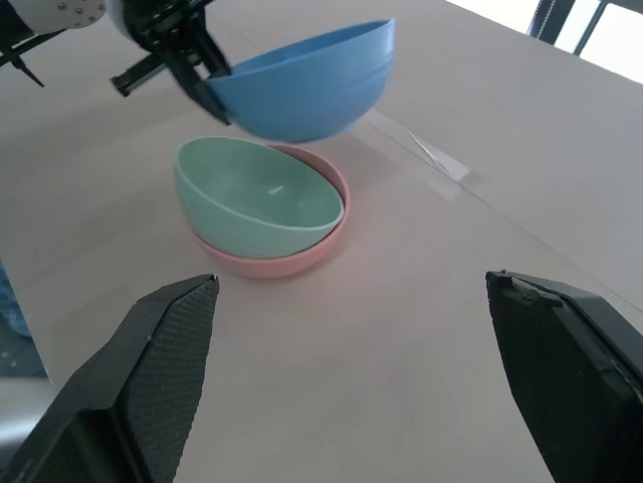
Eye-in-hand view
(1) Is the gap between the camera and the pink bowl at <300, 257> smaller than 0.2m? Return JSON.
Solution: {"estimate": false}
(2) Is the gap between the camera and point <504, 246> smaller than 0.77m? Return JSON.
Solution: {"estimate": true}
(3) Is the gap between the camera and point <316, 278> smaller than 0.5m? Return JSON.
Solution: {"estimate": true}
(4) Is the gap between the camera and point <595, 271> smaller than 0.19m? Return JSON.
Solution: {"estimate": false}
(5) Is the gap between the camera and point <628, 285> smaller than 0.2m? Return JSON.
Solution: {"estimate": false}
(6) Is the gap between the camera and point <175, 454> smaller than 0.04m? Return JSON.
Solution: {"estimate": false}
